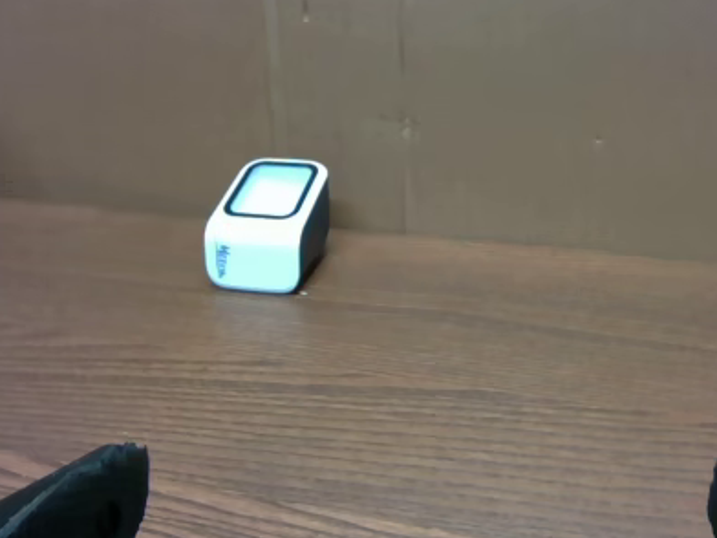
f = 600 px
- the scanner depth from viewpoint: 21 in
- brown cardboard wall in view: yes
